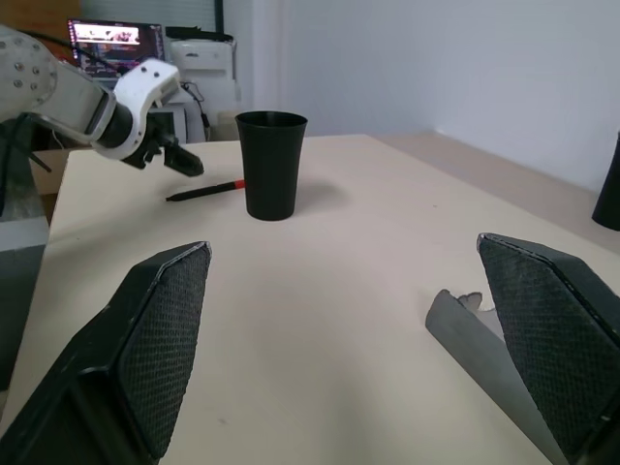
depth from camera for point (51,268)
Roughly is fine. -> 345 mm.
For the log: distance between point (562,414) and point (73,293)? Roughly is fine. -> 348 mm.
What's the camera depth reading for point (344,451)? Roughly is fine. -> 207 mm.
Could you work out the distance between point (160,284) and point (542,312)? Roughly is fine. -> 73 mm.
